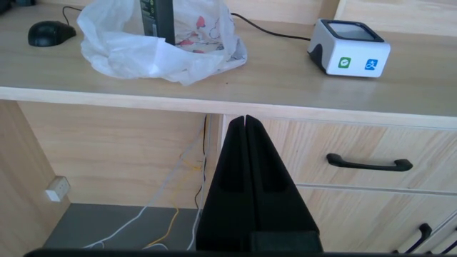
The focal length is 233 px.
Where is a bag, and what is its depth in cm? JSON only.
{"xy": [161, 43], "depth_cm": 24.6}
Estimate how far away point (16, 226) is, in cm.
91.9
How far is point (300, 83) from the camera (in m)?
0.338
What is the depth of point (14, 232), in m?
0.910
